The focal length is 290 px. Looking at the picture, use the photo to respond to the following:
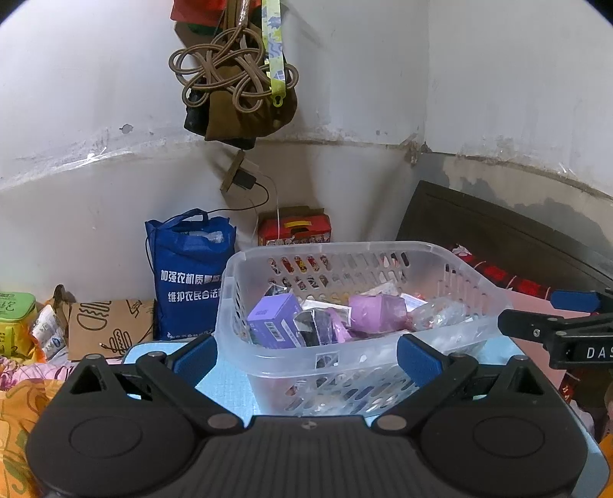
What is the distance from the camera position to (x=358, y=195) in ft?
3.651

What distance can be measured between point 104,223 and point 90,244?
8.2 cm

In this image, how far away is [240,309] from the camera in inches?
10.73

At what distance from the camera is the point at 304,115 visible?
86.8 centimetres

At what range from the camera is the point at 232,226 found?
0.917 meters

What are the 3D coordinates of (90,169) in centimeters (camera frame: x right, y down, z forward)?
(-60.8, -29.5, 60.2)

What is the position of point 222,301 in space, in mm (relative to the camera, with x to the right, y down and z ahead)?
(-73, 25, 244)

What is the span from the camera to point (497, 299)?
257 millimetres

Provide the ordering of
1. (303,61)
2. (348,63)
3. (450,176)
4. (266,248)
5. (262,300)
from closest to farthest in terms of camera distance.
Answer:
1. (262,300)
2. (266,248)
3. (303,61)
4. (348,63)
5. (450,176)

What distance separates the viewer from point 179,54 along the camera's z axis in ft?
1.526

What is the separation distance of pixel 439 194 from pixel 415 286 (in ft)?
2.969

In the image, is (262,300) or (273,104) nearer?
(262,300)

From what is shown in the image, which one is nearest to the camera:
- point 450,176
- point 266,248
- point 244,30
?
point 266,248

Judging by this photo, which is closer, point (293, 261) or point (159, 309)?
point (293, 261)

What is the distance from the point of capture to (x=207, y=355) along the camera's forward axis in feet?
0.383

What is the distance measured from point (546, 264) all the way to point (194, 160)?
119.1 cm

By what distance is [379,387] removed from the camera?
24.5cm

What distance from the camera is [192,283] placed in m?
0.758

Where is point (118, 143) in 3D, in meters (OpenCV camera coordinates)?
(-0.527, -0.365, 0.621)

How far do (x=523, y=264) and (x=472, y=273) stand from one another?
73.7cm

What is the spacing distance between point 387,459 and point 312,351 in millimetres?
145

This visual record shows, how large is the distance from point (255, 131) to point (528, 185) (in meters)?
0.950

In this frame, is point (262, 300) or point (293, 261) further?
point (293, 261)
